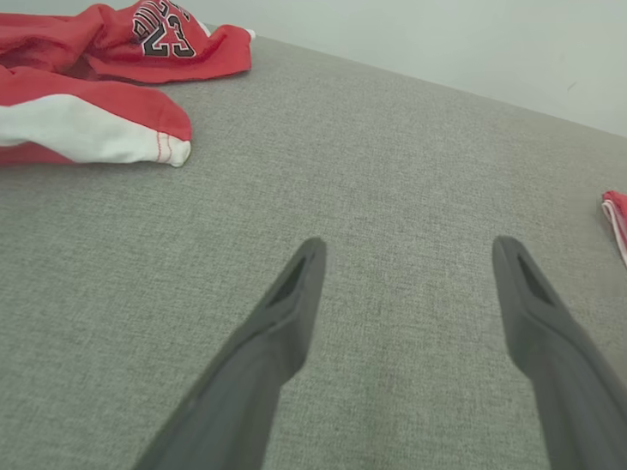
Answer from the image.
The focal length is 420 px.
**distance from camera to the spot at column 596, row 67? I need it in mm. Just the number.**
517

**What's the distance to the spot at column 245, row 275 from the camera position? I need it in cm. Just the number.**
19.8

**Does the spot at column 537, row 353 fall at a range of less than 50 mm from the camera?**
no

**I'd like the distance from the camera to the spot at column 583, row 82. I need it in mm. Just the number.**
533

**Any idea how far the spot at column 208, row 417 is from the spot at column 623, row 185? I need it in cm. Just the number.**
35.1

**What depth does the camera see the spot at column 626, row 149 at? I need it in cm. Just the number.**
35.8

